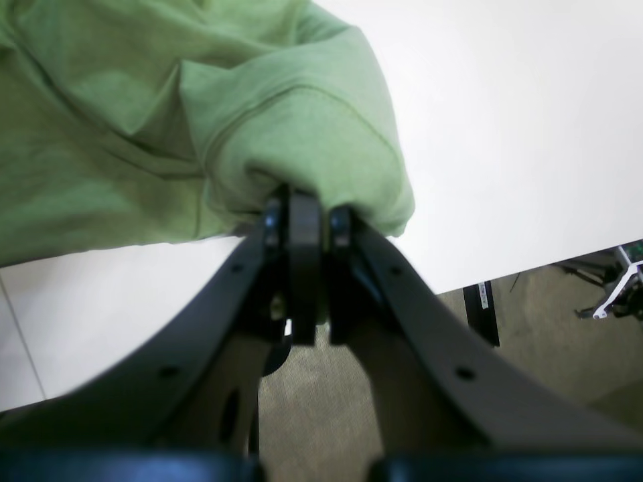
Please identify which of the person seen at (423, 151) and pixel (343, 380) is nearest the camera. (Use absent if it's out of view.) absent
Where in the image do you see the table, and how far from the camera (in mm)? (Use absent if it's out of view.) (556, 134), 317 millimeters
